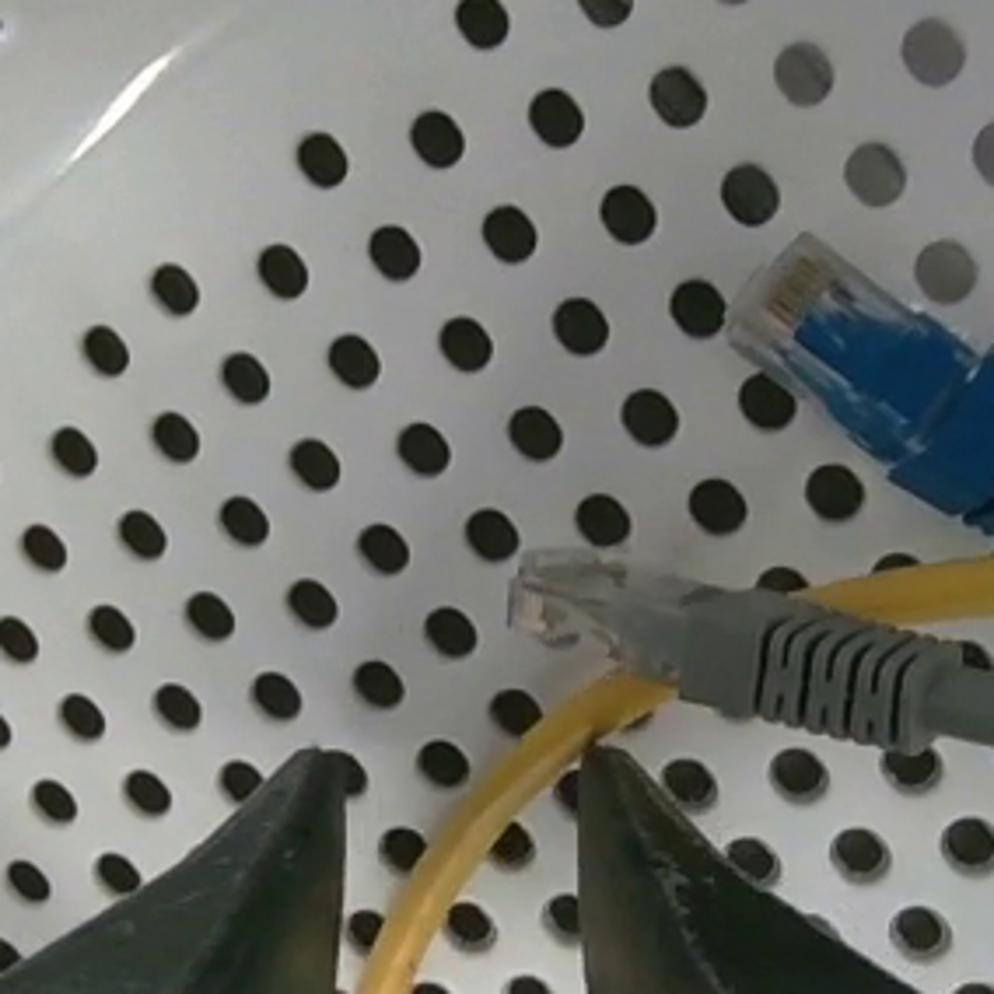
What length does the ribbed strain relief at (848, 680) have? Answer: About 1.5 centimeters.
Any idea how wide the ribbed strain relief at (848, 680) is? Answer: Probably around 1.0 centimeters.
